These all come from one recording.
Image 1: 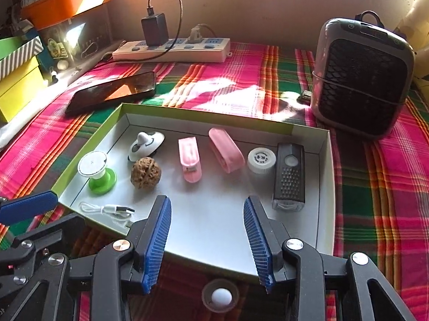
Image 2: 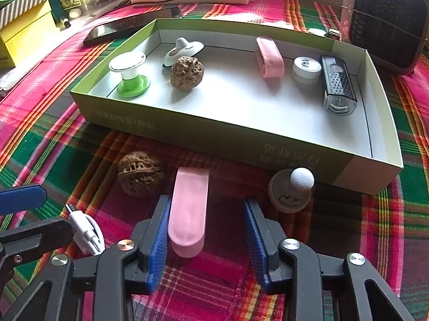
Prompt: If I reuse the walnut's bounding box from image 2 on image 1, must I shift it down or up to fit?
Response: down

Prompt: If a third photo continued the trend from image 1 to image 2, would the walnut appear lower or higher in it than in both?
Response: higher

